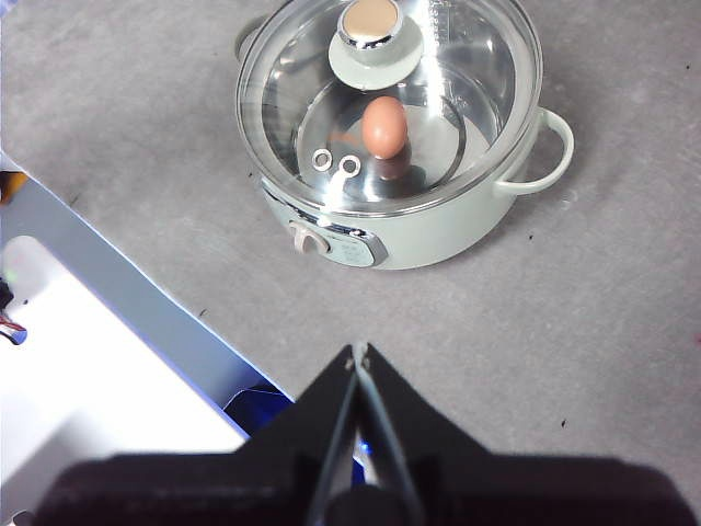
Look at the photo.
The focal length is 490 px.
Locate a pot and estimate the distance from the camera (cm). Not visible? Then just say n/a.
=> [438, 235], 39.0 cm
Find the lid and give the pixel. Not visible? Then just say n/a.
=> [460, 65]
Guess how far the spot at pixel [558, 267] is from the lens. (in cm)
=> 45.2 cm
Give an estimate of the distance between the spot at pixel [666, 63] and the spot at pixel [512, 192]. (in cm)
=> 28.7 cm
